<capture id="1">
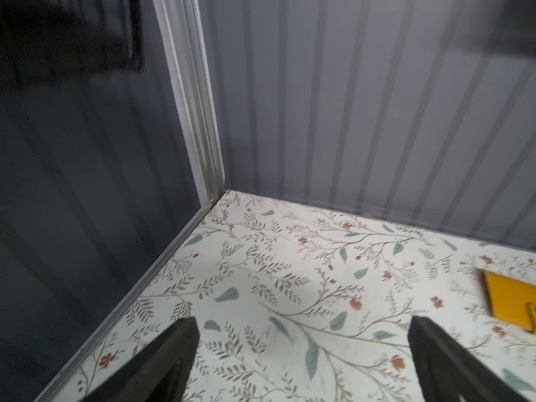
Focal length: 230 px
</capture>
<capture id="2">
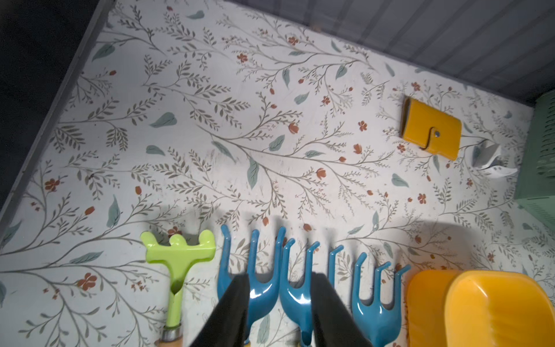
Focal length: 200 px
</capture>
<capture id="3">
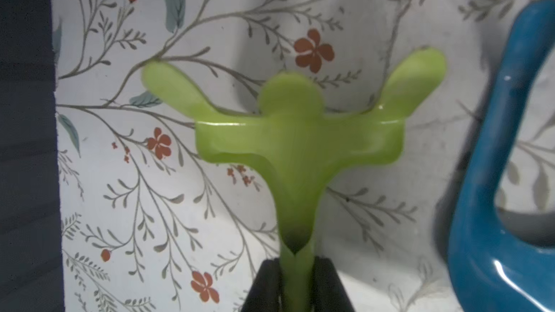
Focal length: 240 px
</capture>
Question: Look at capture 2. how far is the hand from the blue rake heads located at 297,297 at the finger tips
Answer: 6.6 inches

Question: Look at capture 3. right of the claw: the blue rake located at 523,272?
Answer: Yes

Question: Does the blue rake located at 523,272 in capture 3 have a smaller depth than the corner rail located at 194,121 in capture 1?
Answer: Yes

